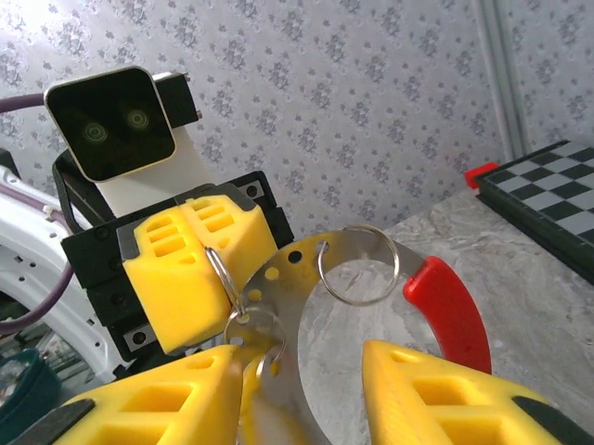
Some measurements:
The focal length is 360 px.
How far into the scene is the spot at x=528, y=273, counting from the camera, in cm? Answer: 48.5 cm
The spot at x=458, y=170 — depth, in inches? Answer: 31.3 in
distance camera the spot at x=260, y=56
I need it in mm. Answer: 650 mm
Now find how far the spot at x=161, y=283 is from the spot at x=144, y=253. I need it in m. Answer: 0.016 m
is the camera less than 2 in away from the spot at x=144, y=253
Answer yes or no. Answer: no
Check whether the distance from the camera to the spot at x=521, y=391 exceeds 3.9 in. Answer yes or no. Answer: no
